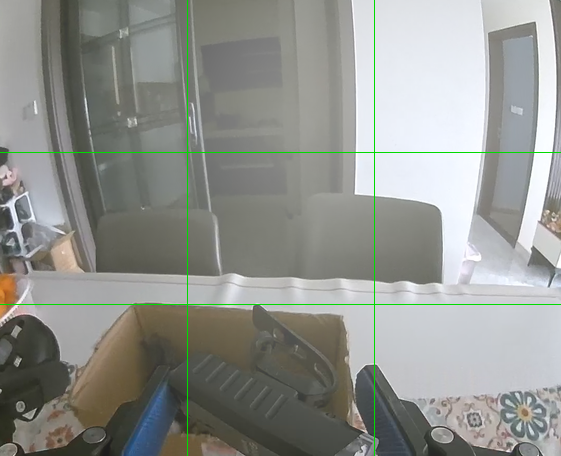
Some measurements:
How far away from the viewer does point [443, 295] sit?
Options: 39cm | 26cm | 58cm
58cm
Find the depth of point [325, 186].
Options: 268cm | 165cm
165cm
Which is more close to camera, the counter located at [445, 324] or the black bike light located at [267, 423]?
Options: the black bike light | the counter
the black bike light
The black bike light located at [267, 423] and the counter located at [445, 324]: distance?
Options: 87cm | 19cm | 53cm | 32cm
53cm
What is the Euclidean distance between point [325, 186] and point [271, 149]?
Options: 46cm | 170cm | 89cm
170cm
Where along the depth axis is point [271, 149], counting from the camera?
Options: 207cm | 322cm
322cm
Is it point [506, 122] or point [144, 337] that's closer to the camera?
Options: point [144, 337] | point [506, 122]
point [144, 337]
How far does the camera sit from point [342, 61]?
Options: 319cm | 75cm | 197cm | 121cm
121cm
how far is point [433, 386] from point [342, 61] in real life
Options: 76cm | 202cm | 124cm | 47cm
124cm
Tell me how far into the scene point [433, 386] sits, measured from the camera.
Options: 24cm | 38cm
38cm
